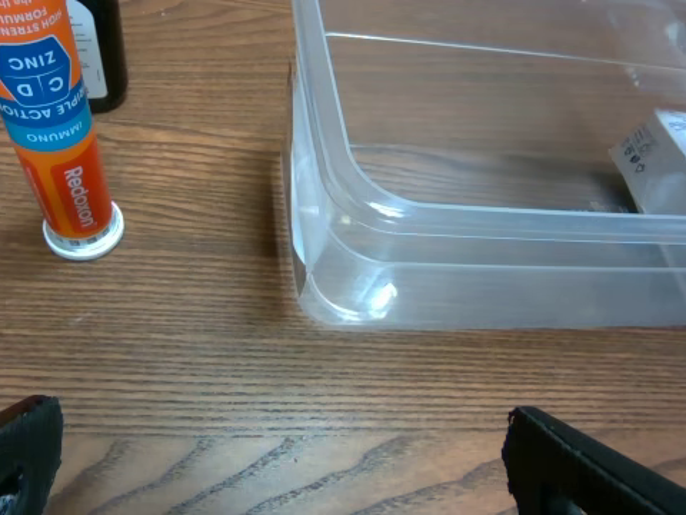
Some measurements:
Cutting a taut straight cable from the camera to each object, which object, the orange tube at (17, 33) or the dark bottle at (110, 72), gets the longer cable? The dark bottle.
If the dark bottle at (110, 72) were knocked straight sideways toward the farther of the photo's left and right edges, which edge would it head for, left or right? Right.
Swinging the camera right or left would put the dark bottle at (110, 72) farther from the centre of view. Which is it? Right.
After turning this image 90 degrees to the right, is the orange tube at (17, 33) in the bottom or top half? Top.
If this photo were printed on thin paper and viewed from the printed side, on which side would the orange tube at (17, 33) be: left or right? Left.
